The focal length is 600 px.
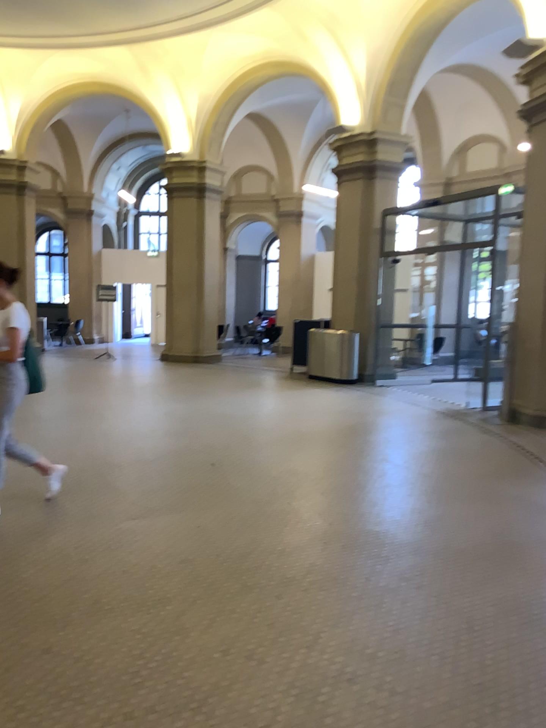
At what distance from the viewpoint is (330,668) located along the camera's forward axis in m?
2.54

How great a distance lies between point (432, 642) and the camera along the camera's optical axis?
276 cm

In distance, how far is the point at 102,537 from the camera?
12.5ft

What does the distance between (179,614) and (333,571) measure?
0.94m

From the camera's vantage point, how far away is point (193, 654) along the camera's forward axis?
2.61m

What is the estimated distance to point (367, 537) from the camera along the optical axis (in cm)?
394

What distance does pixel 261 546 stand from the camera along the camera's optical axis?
12.3 feet

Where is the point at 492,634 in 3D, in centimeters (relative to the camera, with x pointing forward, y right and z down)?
(285, 104, 132)

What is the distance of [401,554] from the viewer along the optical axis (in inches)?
146

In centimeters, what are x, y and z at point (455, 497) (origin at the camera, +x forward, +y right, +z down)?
(477, 145, 113)

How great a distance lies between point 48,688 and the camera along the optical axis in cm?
236

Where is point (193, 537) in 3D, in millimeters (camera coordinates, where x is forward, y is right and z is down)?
(3850, -503, 1163)

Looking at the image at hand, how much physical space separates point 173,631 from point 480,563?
1920 mm

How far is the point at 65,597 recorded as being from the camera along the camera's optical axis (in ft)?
10.0
